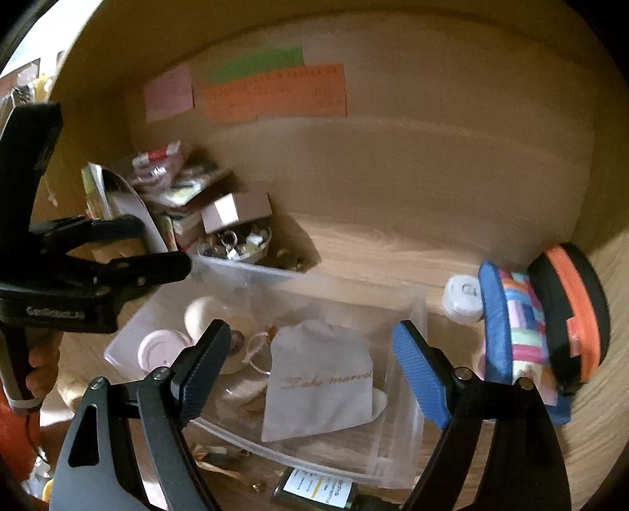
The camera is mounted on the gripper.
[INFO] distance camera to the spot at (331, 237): 33 cm
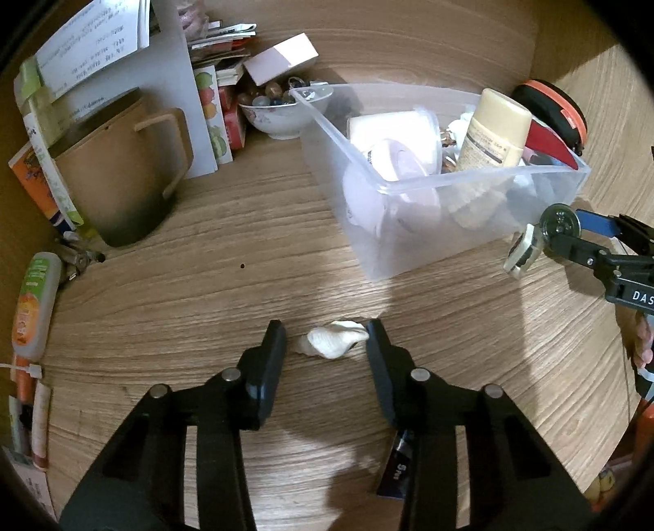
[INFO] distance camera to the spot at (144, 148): 13 cm
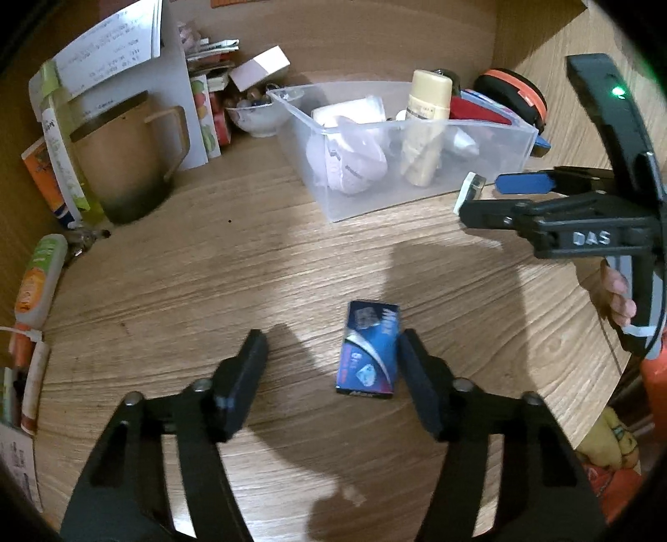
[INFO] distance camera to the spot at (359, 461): 9 cm
